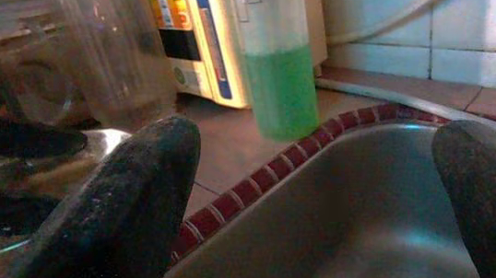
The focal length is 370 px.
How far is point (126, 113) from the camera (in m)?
0.41
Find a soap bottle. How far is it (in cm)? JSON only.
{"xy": [271, 37], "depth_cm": 29.8}
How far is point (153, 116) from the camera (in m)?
0.41
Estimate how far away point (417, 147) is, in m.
0.35
